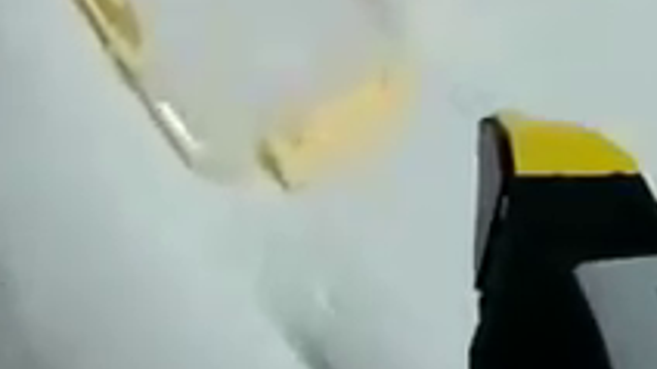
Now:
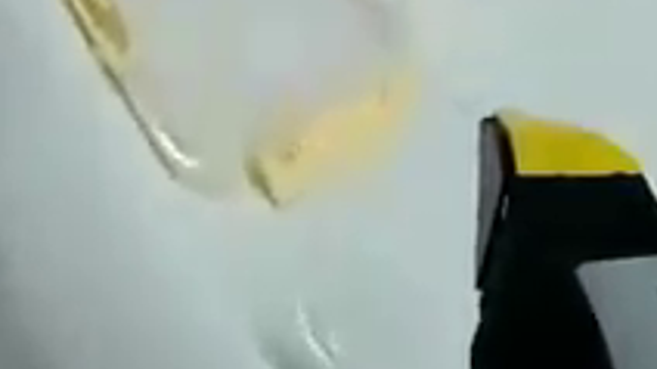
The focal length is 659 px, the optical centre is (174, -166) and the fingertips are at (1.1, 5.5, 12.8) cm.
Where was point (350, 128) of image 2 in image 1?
[352, 117]
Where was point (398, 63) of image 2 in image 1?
[398, 53]
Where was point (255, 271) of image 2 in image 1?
[270, 253]
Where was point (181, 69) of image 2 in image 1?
[191, 64]
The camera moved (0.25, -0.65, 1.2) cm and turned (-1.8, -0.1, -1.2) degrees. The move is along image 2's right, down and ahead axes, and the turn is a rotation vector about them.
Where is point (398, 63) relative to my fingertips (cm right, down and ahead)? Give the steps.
In image 1: (398, 53)
Lens distortion: noticeable, but triangulation still works here
Corrected for the turn = (398, 53) rotated by (1.8, 0.1, 1.2) degrees = (393, 35)
Disparity in y = 35 - 63 = -28 px
Pixels from centre = 35 - (-166) = 201 px
Depth = (focal length * move down - pixels from centre * move ahead) / disparity = (659 * (-0.65) - 201 * 1.2) / (-28) = (-428.35 - 241.2) / (-28) = -669.55 / (-28) = 23.9 cm
Right of the camera ~ 8.8 cm
Down from the camera ~ 9.1 cm
From the fingertips = (right, down, depth) - fingertips = (8.8, 9.1, 23.9) - (1.1, 5.5, 12.8) = (7.7, 3.6, 11.1) cm
Between the fingers? no
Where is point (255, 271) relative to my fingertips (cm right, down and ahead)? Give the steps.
In image 1: (270, 253)
Lens distortion: too large to triangulate
Depth ~ 17.8 cm
Right of the camera ~ 2.6 cm
Down from the camera ~ 14.1 cm
From the fingertips = (right, down, depth) - fingertips = (2.6, 14.1, 17.8) - (1.1, 5.5, 12.8) = (1.5, 8.6, 5.0) cm
Between the fingers? no
